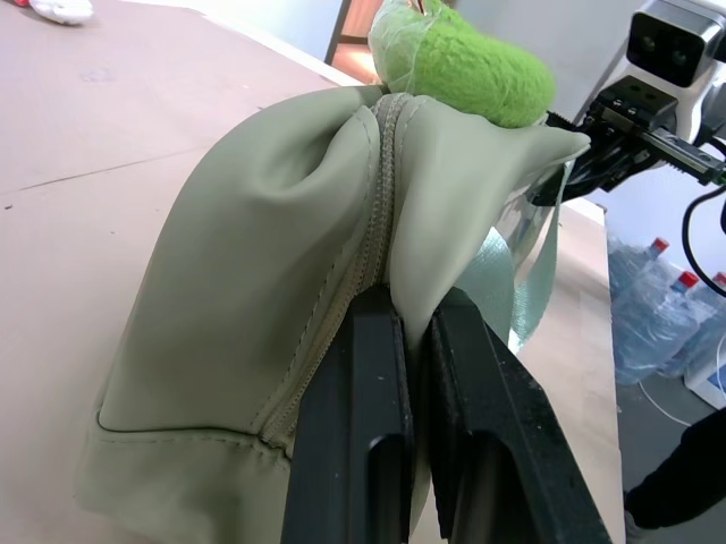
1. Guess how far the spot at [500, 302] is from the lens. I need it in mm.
114 mm
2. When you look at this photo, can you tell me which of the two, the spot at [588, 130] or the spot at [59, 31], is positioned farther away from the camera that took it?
The spot at [59, 31]
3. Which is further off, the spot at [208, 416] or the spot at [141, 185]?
The spot at [141, 185]
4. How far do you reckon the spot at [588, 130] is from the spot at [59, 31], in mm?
522 mm
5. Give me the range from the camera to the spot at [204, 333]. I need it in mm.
90 mm
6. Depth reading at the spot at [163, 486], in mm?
105 mm
